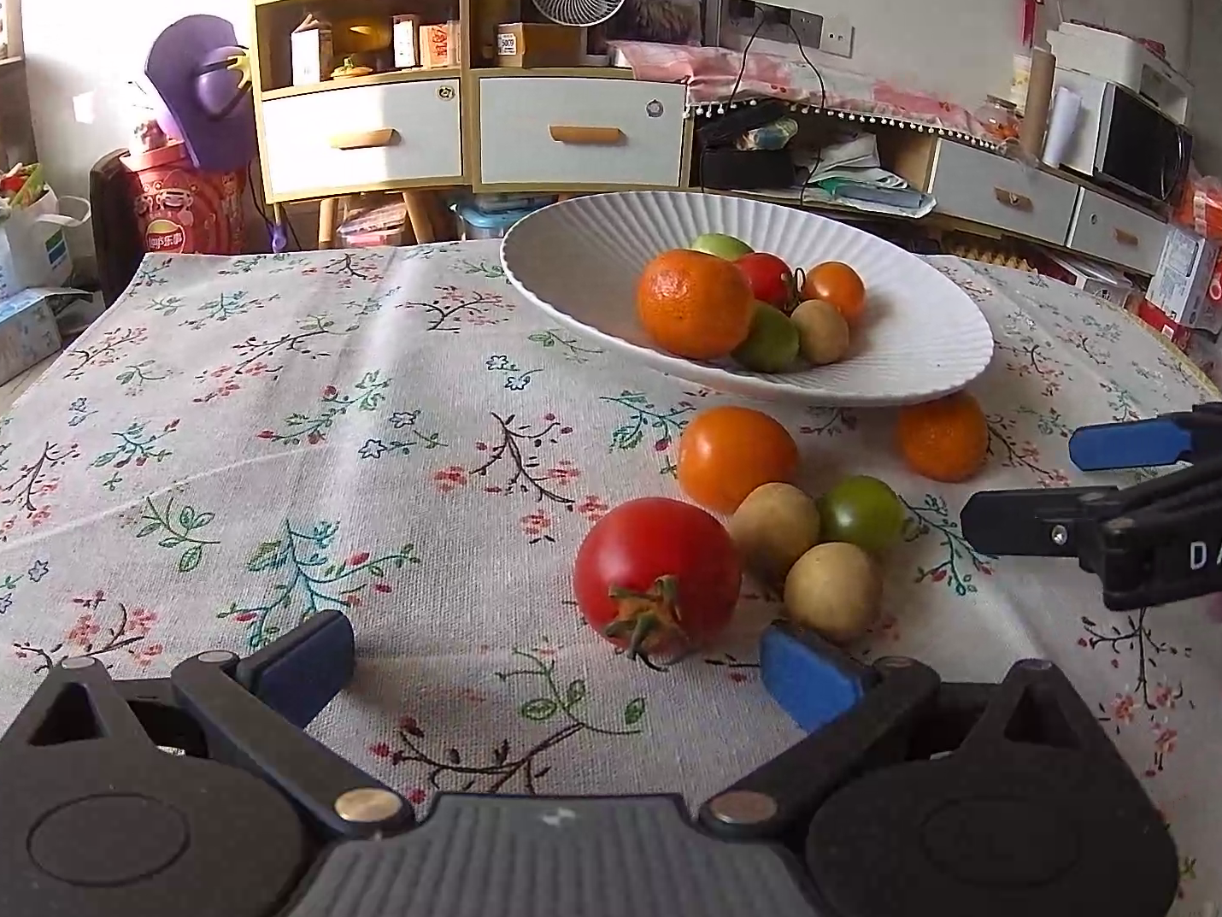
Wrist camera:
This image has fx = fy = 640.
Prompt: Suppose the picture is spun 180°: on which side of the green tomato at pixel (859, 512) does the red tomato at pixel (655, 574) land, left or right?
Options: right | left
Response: right

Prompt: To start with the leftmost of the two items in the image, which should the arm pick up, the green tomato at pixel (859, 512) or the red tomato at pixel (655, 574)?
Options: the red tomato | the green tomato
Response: the red tomato

